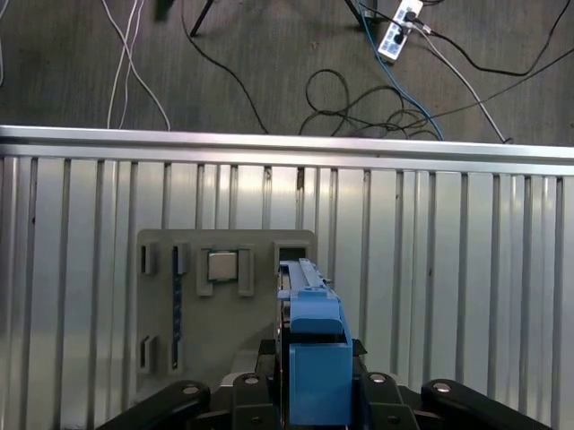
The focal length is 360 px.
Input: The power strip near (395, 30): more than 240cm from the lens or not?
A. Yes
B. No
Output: B
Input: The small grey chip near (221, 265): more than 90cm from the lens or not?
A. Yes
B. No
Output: B
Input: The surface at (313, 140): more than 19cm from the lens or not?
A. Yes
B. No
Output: A
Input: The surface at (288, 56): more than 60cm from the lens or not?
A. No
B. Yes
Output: B
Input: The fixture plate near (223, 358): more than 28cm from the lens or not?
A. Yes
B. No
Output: A
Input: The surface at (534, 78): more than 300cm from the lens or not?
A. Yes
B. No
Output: B
